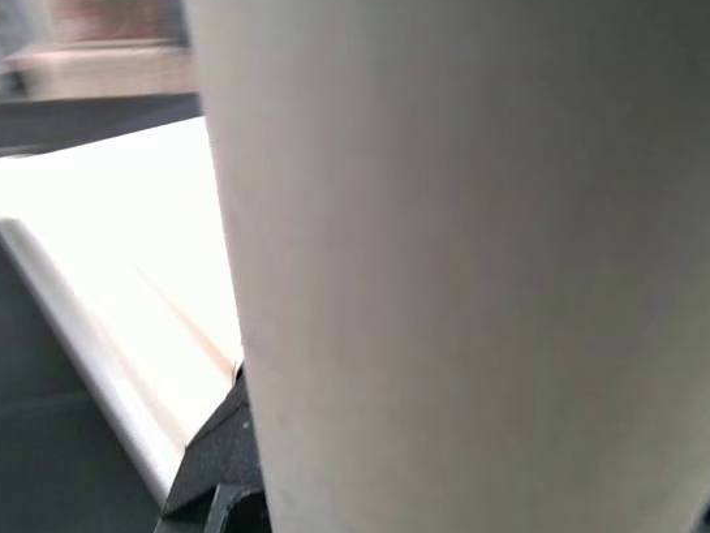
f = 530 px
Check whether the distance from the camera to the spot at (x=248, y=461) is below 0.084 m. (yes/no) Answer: Yes
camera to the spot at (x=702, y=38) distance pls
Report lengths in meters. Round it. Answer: The z-distance from the camera to the spot at (x=702, y=38) is 0.03 m.
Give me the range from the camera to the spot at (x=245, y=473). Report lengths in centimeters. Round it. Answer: The camera is separated from the spot at (x=245, y=473) by 7 cm.
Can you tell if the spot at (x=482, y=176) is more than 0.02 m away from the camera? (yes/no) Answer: Yes
